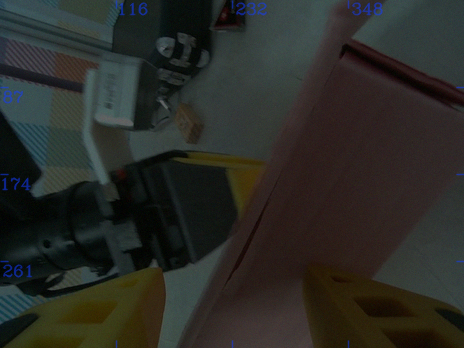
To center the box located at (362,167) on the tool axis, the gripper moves 0.035 m to the right and 0.041 m up.
